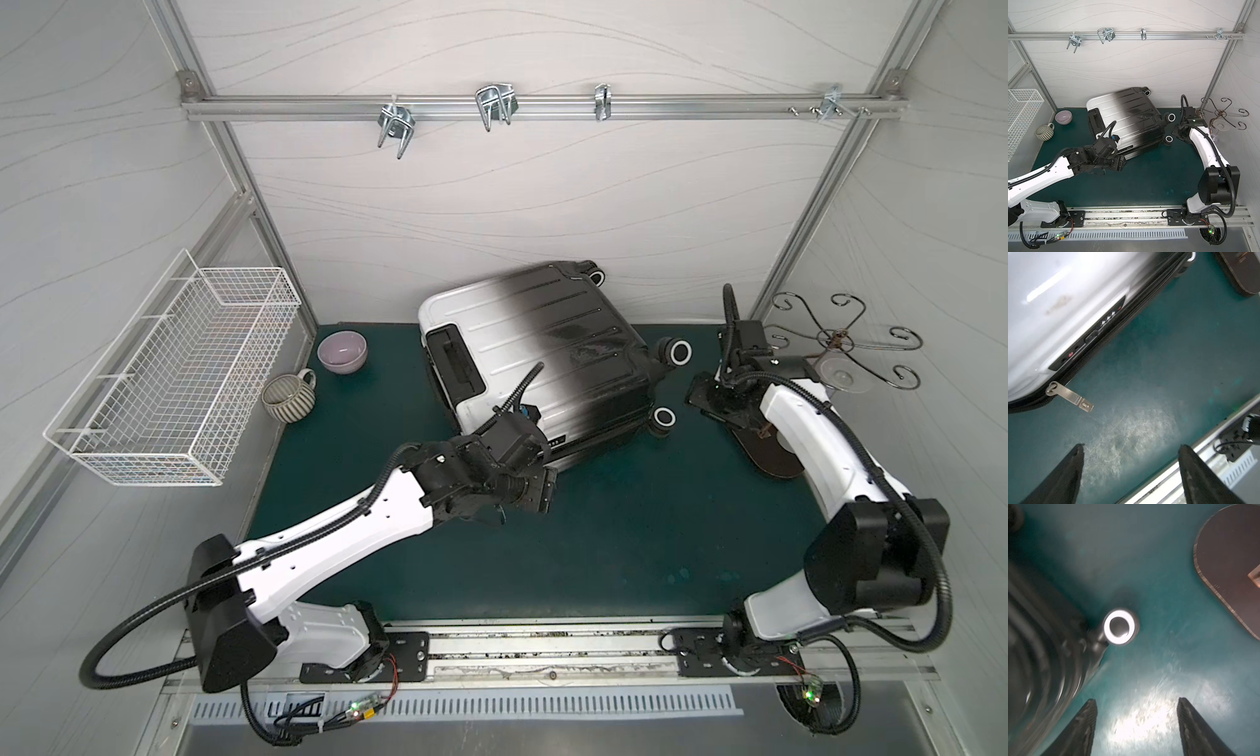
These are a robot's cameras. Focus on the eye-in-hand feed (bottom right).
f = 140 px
To line up with the white-rimmed wheel at x=1119, y=627, the gripper must shift left.
The approach depth from the fingertips to the white-rimmed wheel at x=1119, y=627 is about 0.14 metres.
